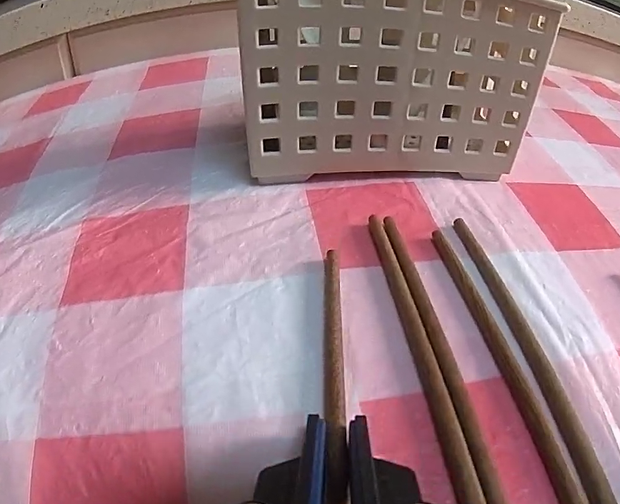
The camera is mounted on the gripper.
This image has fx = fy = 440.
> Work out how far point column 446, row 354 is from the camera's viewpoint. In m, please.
About 0.144 m from the camera.
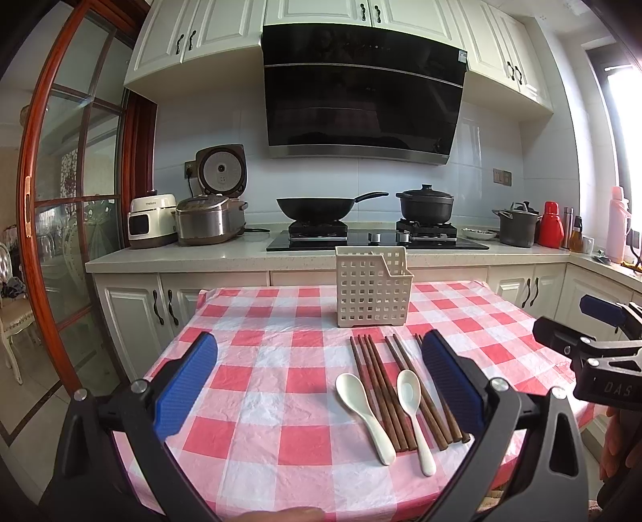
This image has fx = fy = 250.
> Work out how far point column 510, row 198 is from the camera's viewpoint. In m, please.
About 1.243 m from the camera.
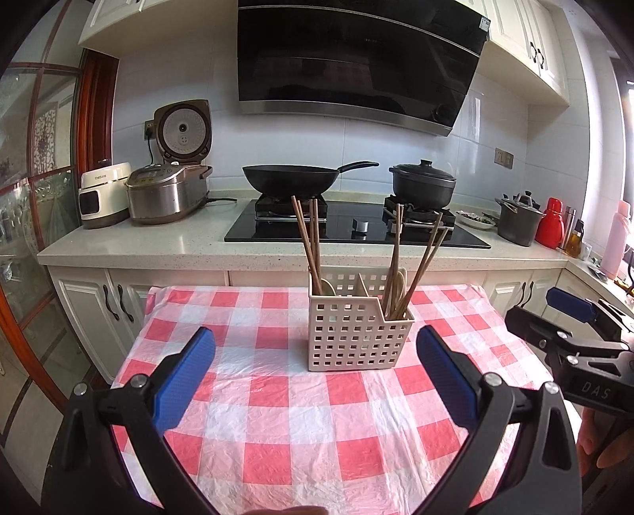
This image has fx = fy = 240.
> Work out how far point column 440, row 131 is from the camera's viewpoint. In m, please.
About 0.878 m from the camera.
